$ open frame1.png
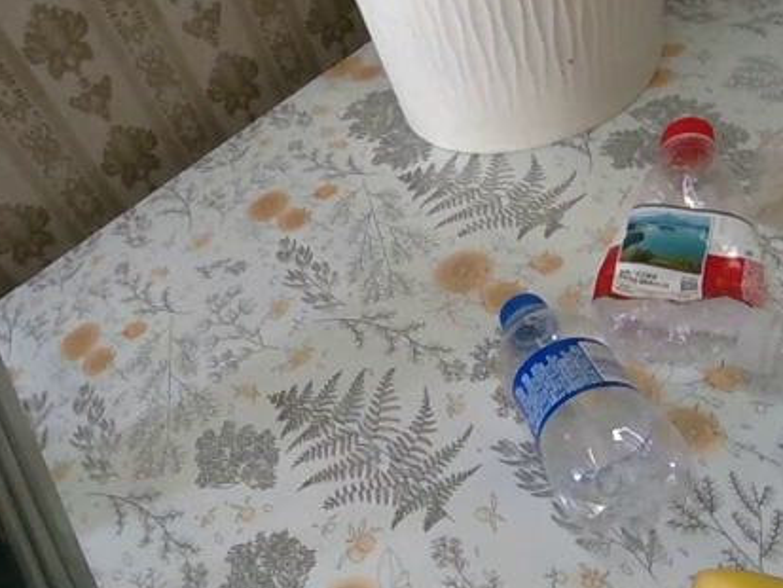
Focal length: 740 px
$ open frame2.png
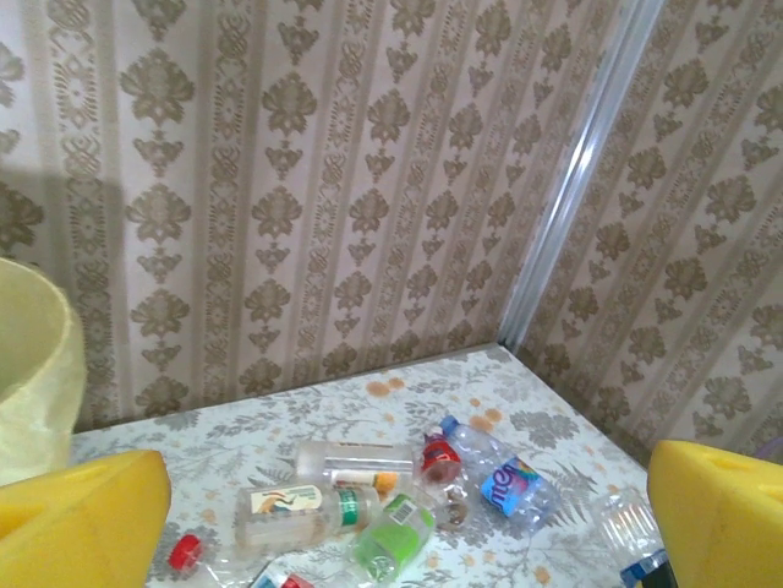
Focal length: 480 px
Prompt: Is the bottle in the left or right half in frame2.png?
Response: Right

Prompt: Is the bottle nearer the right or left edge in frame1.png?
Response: Right

